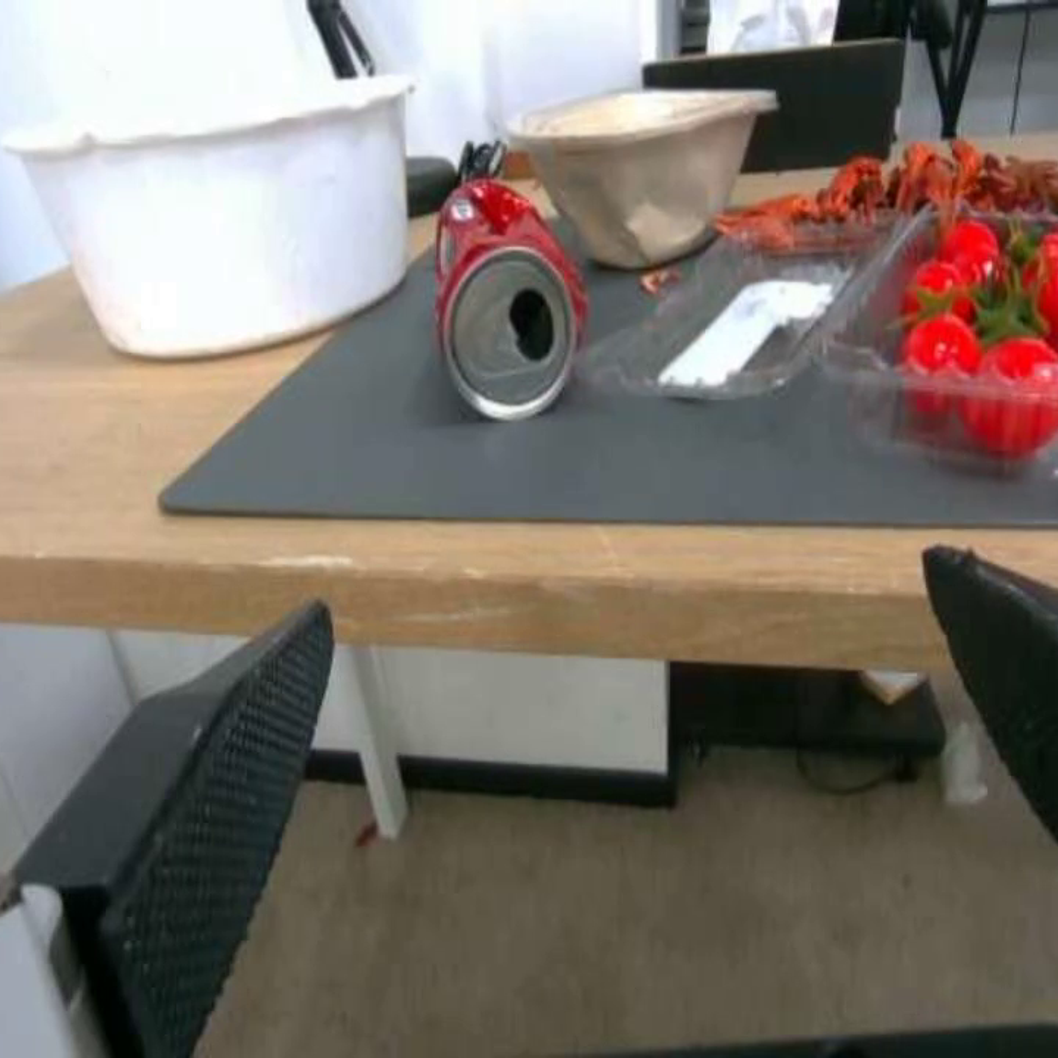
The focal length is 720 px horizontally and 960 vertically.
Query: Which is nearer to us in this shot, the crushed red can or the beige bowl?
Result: crushed red can
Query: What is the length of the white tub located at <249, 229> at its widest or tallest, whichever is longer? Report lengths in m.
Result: 0.187
